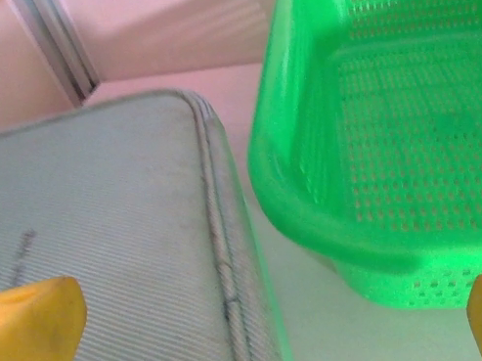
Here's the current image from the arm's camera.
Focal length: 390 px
Suppose you trimmed away the left half of the picture. Would most of the ribbed lid remain? no
I want to add a text label beside the ribbed lid on its side away from the gripper. Should it go to the left or right of the ribbed lid? left
